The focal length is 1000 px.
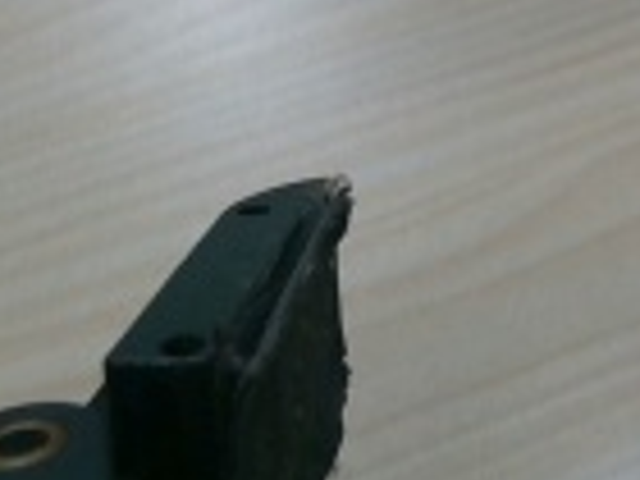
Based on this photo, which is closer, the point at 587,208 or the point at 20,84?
the point at 587,208

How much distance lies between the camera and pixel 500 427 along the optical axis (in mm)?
156

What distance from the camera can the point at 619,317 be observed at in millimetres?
165

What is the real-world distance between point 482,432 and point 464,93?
81 mm

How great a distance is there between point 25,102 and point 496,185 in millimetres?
107

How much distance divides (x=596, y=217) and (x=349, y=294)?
0.048 metres

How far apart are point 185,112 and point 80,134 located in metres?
0.022

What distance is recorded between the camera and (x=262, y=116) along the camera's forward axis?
21.5cm

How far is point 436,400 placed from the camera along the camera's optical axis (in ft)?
0.530

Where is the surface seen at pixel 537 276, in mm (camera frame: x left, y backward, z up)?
(-39, -174, -7)

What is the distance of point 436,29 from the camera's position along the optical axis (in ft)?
0.738

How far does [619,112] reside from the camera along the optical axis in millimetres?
198

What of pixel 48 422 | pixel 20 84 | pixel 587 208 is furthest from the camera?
pixel 20 84

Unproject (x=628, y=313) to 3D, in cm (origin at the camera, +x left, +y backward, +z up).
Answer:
(-5.3, -16.5, -1.3)

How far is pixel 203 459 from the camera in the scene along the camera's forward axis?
7.4 centimetres

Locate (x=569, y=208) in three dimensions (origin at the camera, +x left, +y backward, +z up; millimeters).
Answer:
(-47, -183, 6)

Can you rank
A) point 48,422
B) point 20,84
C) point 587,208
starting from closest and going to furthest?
1. point 48,422
2. point 587,208
3. point 20,84

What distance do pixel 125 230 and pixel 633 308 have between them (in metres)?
0.096

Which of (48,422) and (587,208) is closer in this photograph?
(48,422)

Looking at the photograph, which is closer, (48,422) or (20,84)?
(48,422)

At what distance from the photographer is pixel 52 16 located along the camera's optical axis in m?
0.252

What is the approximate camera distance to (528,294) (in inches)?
6.75
